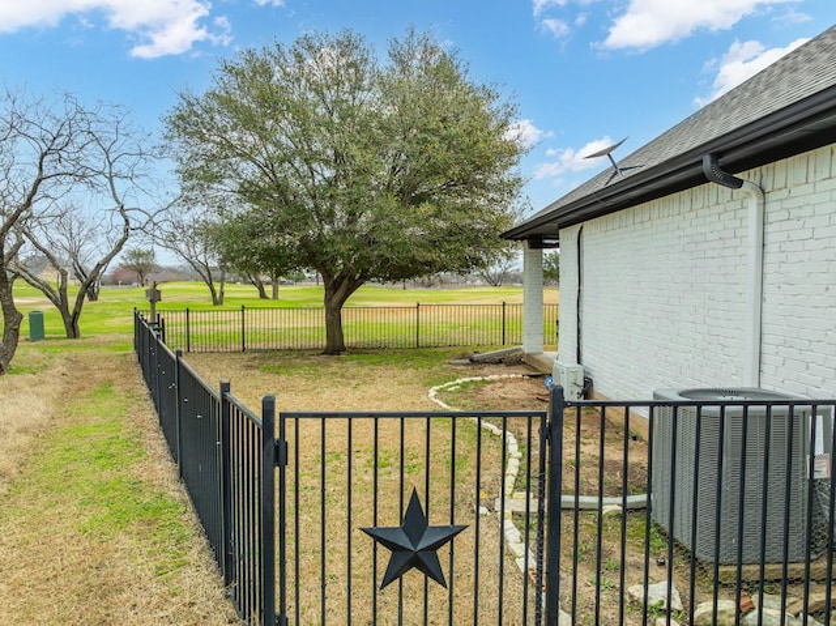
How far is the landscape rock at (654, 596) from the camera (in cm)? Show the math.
Opposite edges: (626, 590), (680, 597)
True size ≈ 28.7 cm
Apparent size = sqrt((680 - 626)^2 + (597 - 590)^2) = 54 px
Focal length ≈ 560 px
Depth = focal length * true size / apparent size = 560 * 28.7 / 54 = 297.6 cm
